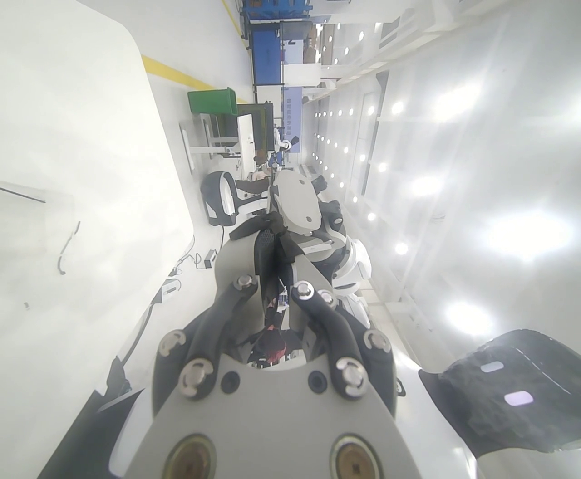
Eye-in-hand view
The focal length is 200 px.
At its longest, the green bin measures roughly 1.6 ft.
